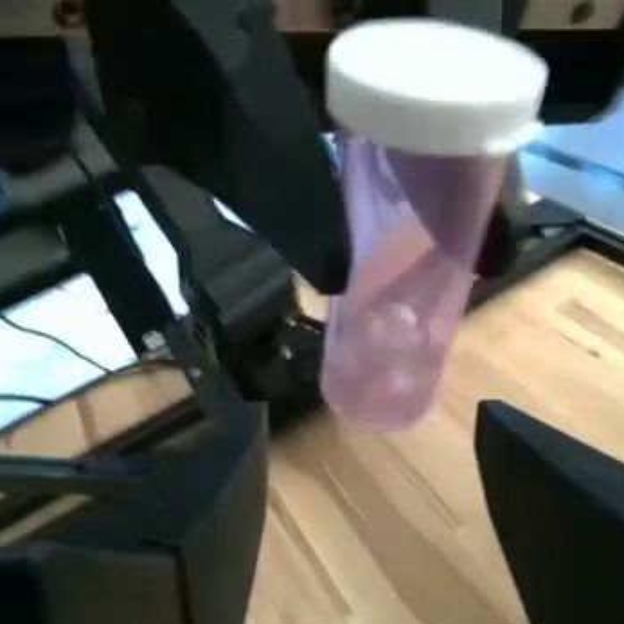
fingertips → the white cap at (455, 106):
59 mm
